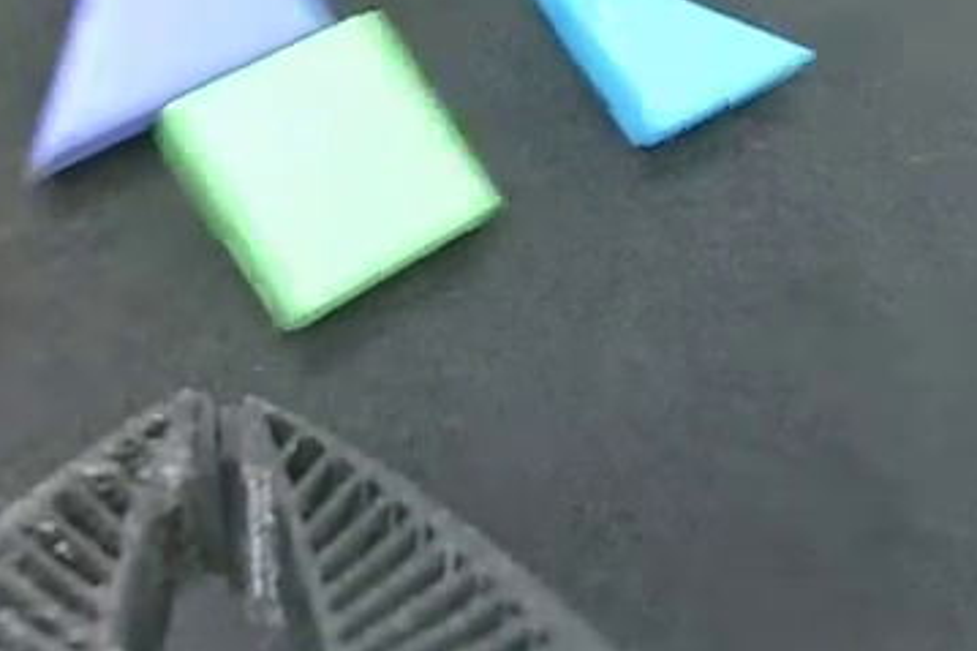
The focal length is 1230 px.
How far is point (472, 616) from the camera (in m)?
0.10
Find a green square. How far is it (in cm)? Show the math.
Pixel: (325, 164)
Edges: (211, 231), (437, 99)
Apparent size = sqrt((437 - 211)**2 + (231 - 99)**2) = 262 px
Real size ~ 3.8 cm
Distance from the camera = focal length * real size / apparent size = 1230 * 3.8 / 262 = 17.8 cm
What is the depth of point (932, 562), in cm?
18.7
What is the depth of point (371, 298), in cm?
17.7
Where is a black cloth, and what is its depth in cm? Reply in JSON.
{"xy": [885, 448], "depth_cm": 19.1}
